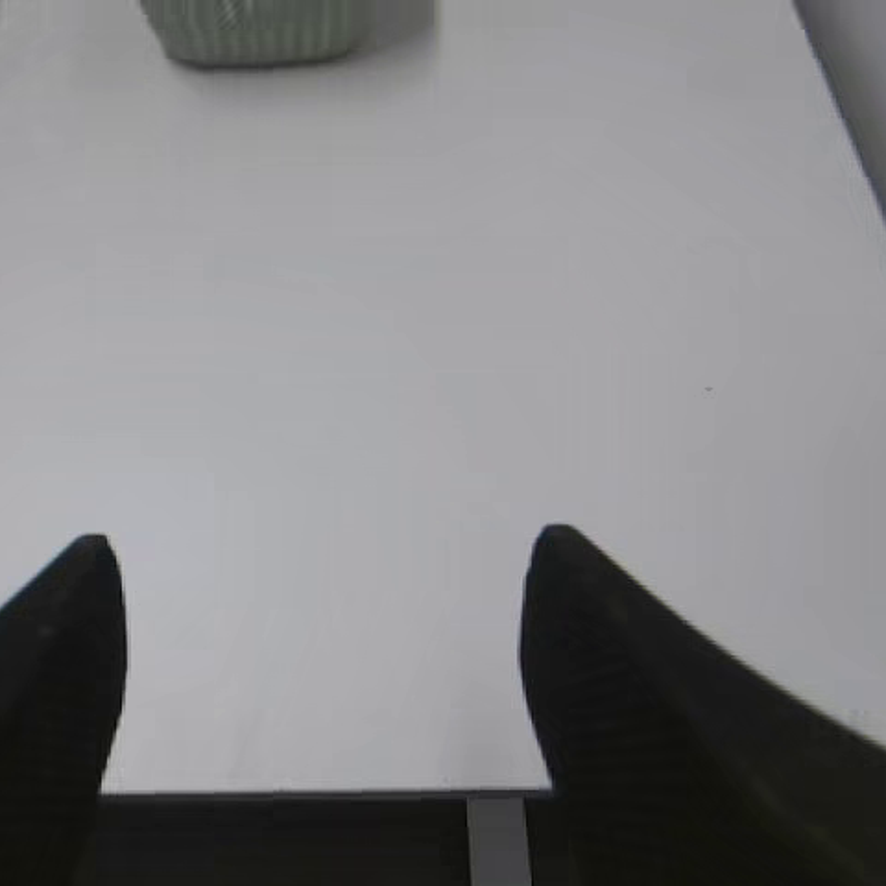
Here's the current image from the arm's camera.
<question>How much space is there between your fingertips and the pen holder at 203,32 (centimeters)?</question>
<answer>43</answer>
